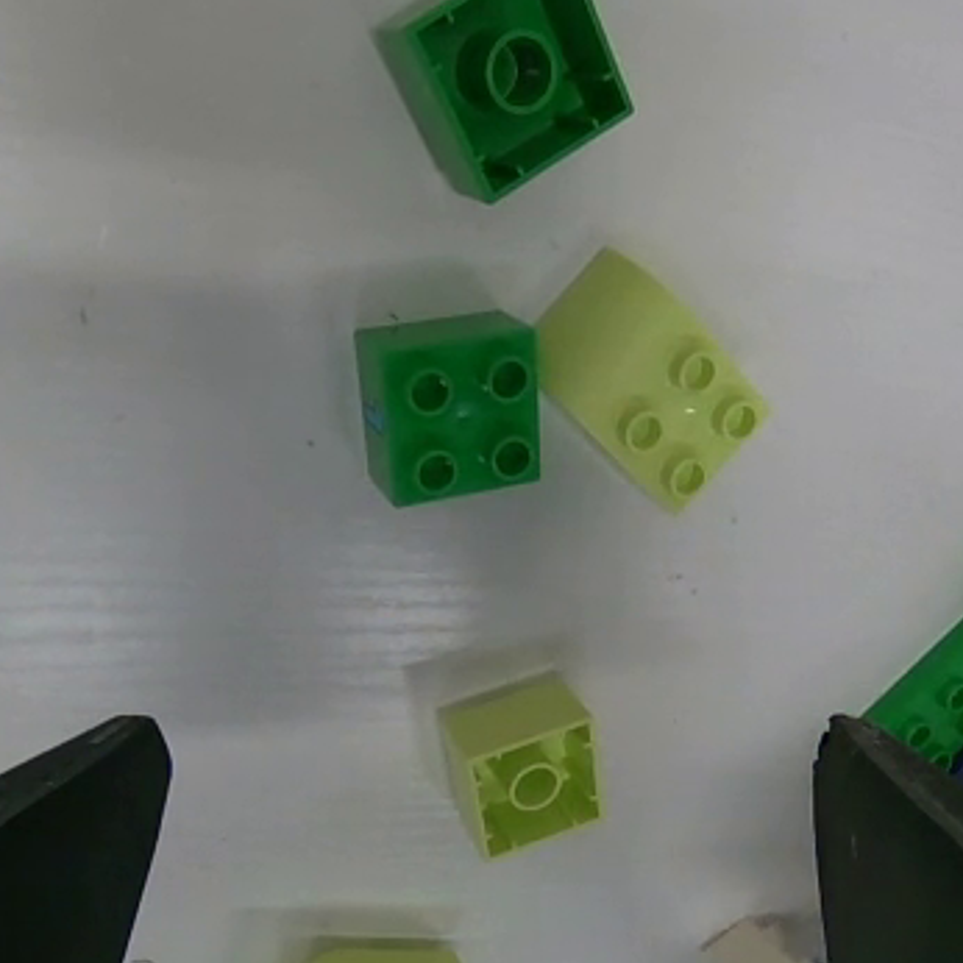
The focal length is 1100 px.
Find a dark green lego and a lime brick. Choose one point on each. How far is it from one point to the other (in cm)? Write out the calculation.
Dark green lego: at (449, 388), depth ≈ 20.4 cm
Lime brick: at (635, 368), depth ≈ 22.1 cm
Offset across the image ≈ 3.8 cm
Depth offset = 22.1 - 20.4 = 1.7 cm
Distance = √(offset across the image² + depth offset²) = √(3.8² + 1.7²) = 4.2 cm
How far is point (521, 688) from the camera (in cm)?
26.9
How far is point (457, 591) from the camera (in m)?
0.25
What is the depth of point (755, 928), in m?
0.34
